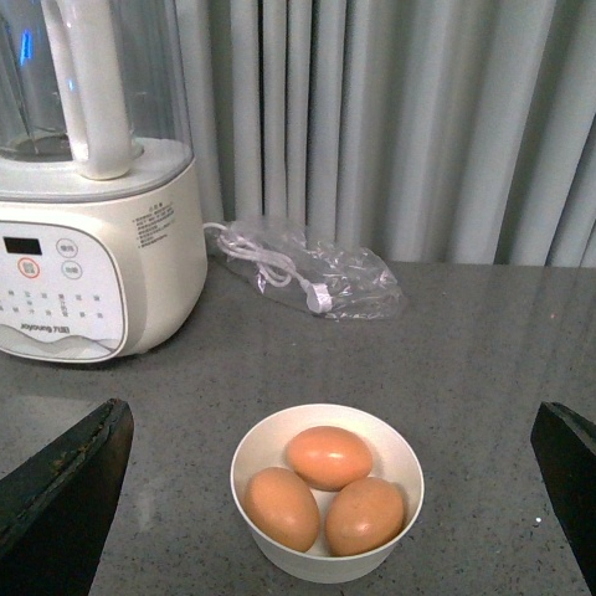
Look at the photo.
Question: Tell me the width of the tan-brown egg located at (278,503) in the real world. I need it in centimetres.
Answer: 4.9cm

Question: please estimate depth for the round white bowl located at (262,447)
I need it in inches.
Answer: 13.3in

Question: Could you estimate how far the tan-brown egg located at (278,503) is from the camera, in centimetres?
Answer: 28.8cm

